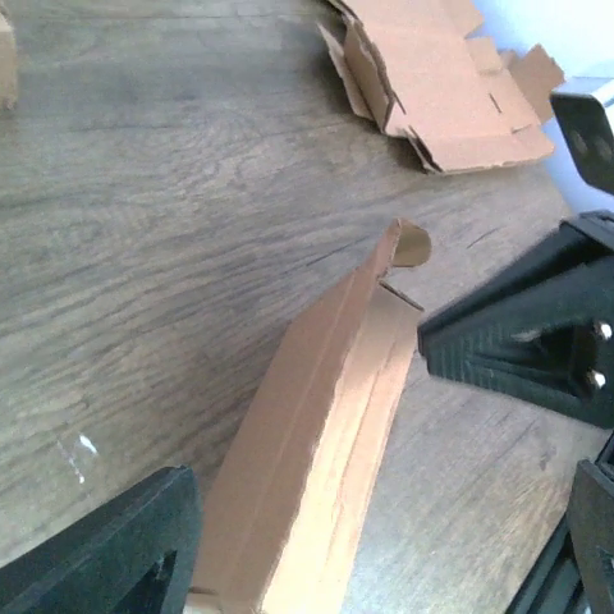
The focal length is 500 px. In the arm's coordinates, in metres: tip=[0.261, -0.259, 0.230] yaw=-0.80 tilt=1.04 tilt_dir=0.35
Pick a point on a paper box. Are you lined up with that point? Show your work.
Paper box: pixel (288, 499)
Going straight down, the gripper lands at: (142, 539)
Offset right in the image ~ 0.027 m
Offset up in the image ~ 0.011 m
Image right, in the arm's axes = (cos(yaw), sin(yaw)) = (cos(-0.80), sin(-0.80)) = (0.697, -0.717)
Image up, in the arm's axes = (-sin(yaw), cos(yaw)) = (0.717, 0.697)
Move = offset right * image right + offset up * image up = 0.027 * (0.697, -0.717) + 0.011 * (0.717, 0.697) = (0.027, -0.012) m
Target = tip + move = (0.261, -0.259) + (0.027, -0.012) = (0.288, -0.271) m
Distance to move = sqrt(0.027**2 + (-0.012)**2) = 0.030 m
Lined up (within 0.02 m)? 0.030 >= 0.02, so no
